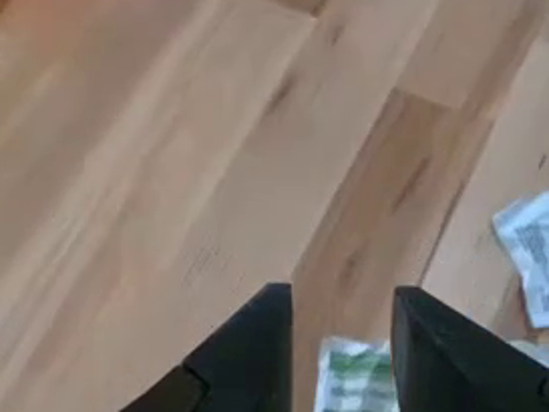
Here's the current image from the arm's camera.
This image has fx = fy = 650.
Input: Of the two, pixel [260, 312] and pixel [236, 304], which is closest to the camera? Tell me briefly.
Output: Looking at pixel [260, 312] and pixel [236, 304], the camera sits closer to pixel [260, 312].
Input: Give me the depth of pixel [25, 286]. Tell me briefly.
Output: The depth of pixel [25, 286] is 24.8 cm.
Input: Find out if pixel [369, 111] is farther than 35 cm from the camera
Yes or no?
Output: no
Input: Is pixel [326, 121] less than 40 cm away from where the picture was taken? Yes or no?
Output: yes
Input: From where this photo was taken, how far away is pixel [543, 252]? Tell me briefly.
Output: Pixel [543, 252] is at a depth of 23.5 cm.
